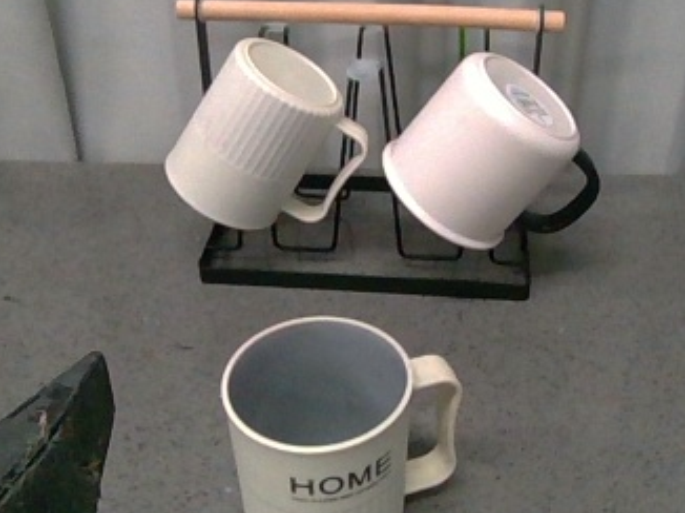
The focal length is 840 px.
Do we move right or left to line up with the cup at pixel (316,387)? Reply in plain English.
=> Left, judging by the image.
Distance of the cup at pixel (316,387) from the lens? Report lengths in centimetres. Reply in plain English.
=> Roughly 42.1 centimetres from the viewpoint.
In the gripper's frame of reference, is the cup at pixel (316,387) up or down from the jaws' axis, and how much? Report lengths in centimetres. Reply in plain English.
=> Offset is 22.9 centimetres down.
